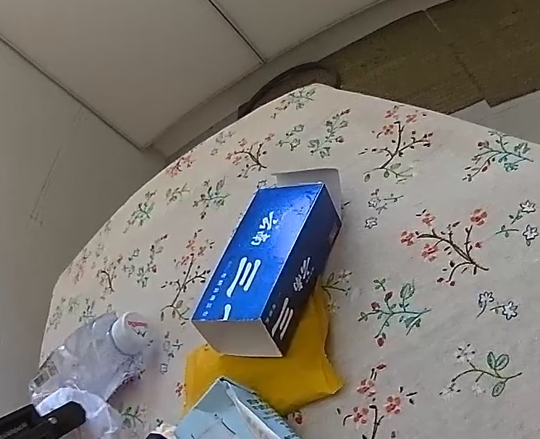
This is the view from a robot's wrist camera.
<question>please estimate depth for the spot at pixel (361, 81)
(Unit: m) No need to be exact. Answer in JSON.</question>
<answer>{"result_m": 0.87}</answer>
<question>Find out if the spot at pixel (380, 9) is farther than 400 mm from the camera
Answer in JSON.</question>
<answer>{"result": true}</answer>
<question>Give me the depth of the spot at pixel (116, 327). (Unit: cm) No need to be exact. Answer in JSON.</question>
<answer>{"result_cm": 34}</answer>
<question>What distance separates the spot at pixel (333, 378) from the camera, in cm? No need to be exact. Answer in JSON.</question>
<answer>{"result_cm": 24}</answer>
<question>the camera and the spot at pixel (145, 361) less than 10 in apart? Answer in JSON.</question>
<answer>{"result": false}</answer>
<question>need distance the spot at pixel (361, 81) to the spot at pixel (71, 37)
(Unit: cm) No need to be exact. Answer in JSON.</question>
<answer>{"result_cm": 65}</answer>
